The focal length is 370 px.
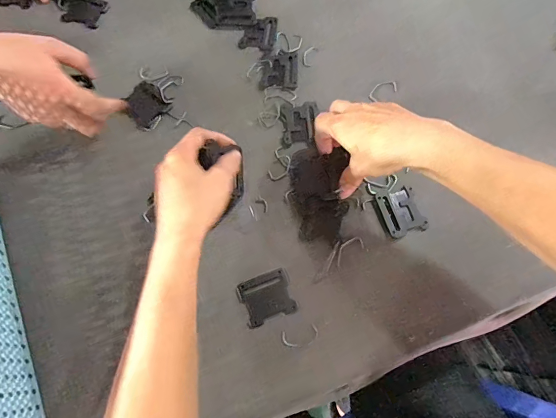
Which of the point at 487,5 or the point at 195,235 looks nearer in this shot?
the point at 195,235

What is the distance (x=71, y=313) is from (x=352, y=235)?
0.28m

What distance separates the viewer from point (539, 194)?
255 millimetres

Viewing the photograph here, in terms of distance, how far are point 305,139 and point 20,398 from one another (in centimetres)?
34.7

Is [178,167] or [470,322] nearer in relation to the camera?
[178,167]

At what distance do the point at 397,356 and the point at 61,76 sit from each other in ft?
1.34

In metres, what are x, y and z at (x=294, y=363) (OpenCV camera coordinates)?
(0.015, 0.142, 0.343)

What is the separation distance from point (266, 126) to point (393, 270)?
20.8 centimetres

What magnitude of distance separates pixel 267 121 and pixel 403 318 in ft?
0.83

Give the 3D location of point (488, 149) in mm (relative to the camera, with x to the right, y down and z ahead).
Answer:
(160, -45, 283)

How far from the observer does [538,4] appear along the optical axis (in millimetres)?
476

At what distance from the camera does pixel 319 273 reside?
1.210 ft

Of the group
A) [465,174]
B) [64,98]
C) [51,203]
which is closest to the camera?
[465,174]

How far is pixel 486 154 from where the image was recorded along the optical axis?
0.915 ft

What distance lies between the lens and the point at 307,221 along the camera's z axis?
0.39 m

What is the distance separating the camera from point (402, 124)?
30.1cm

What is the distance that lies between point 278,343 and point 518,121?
0.36m

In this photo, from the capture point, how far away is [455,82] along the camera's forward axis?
45.0 centimetres

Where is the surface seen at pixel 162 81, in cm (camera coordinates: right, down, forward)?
(-13.7, -15.0, 44.1)

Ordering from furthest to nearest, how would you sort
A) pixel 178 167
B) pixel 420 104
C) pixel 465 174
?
1. pixel 420 104
2. pixel 178 167
3. pixel 465 174

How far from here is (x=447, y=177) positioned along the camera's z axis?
282mm

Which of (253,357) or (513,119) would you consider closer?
(253,357)

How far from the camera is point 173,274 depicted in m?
0.28
